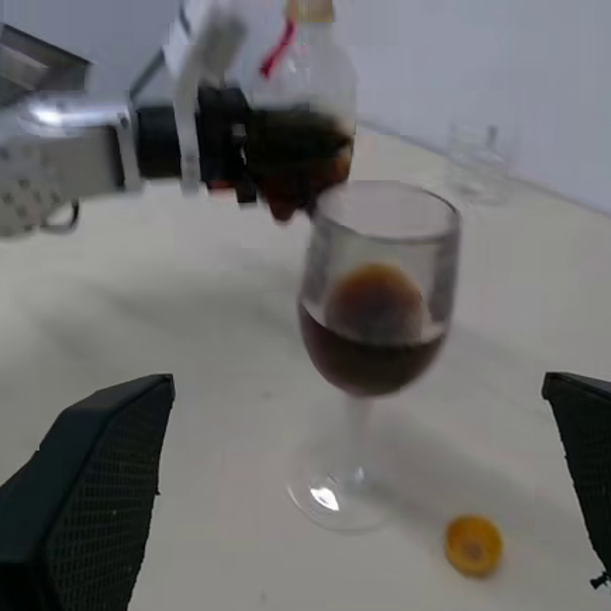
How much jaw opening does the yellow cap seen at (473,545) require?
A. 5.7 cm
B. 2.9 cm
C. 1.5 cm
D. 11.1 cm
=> B
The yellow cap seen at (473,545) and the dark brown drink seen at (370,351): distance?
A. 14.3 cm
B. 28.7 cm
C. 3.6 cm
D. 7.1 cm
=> A
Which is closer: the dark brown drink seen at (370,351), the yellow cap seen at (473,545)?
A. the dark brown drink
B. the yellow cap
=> A
